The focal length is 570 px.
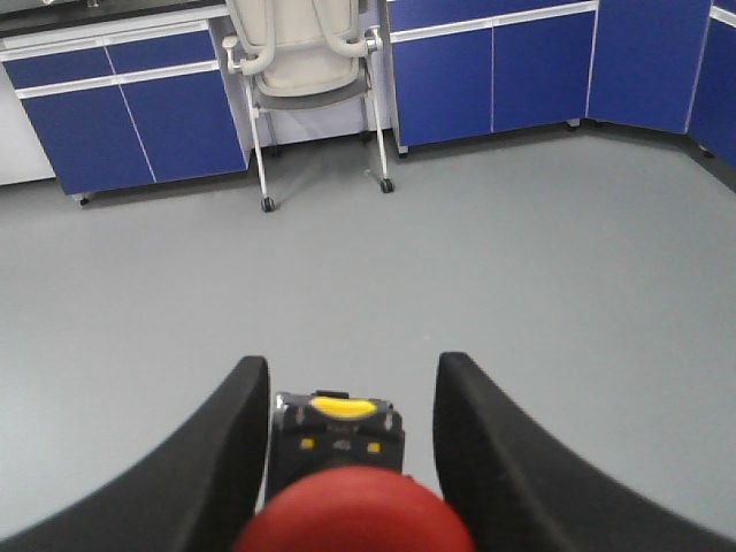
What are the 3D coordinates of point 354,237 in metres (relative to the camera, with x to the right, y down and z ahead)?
(0.003, -0.053, 2.032)

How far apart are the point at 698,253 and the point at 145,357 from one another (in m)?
1.66

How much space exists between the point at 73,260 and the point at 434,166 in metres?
1.47

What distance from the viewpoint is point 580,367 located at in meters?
1.41

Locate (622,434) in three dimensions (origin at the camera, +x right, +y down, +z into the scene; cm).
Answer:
(58.5, 39.6, 124.8)

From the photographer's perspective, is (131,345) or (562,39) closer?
(131,345)

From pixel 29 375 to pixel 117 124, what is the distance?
42.42 inches

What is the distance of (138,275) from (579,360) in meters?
1.47

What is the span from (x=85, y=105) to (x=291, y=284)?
1163 millimetres

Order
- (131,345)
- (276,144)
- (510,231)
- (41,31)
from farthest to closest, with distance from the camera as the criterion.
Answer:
(276,144), (41,31), (510,231), (131,345)

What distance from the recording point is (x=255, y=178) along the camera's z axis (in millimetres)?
2532

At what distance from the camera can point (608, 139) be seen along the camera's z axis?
92.43 inches

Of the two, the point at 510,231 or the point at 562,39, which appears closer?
the point at 510,231

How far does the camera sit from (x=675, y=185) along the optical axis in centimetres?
200.1

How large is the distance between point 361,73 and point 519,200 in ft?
2.48

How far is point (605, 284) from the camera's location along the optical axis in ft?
5.39

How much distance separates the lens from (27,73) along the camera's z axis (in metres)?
2.17

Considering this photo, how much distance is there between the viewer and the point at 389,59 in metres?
2.26

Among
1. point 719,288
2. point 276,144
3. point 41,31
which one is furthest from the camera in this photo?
point 276,144

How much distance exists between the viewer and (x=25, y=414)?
1552 mm

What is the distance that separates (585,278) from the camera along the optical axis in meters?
1.67

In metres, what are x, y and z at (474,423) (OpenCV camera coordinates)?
(0.020, 0.028, 0.095)

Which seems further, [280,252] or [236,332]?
[280,252]
